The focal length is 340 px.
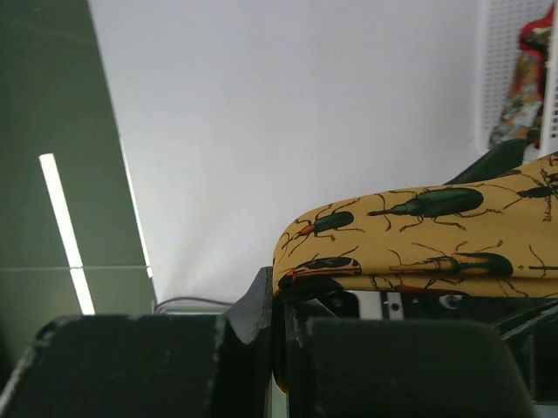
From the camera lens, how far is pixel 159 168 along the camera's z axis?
825mm

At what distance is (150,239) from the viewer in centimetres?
89.3

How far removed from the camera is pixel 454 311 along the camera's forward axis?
22.9 centimetres

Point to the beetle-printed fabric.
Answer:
(418, 245)

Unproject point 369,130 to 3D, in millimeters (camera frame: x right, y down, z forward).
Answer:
(186, -172, 728)

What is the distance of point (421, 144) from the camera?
72.4cm

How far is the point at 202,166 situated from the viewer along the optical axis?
0.81 meters

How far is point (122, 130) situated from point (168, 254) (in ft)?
1.09

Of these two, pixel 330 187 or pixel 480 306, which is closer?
pixel 480 306

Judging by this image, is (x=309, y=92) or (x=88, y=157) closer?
(x=309, y=92)

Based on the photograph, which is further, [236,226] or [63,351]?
[236,226]

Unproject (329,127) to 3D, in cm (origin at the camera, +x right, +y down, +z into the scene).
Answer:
(10.2, -17.9, 73.6)

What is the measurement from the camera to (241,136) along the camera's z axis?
767mm

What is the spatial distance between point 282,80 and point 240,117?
12.0 cm

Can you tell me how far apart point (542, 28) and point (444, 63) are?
0.16 metres

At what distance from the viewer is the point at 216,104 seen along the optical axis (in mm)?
754

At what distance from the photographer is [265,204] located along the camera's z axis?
0.81 meters

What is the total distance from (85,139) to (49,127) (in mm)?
123
